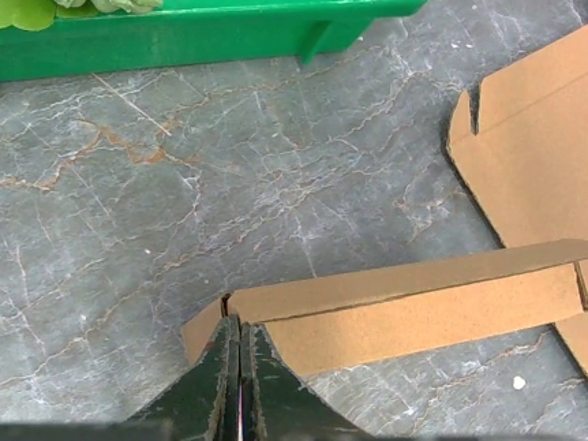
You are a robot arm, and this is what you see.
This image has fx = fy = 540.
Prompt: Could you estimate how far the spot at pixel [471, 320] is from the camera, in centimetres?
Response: Depth: 17.3 cm.

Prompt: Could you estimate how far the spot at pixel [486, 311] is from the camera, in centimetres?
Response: Close to 17.4 cm.

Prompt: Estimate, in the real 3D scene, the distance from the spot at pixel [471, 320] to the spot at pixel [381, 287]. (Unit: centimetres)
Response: Best guess: 3.6 cm.

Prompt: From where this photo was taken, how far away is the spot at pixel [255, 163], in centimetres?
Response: I'd say 26.2 cm.

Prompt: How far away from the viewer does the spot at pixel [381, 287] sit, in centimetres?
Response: Around 15.8 cm.

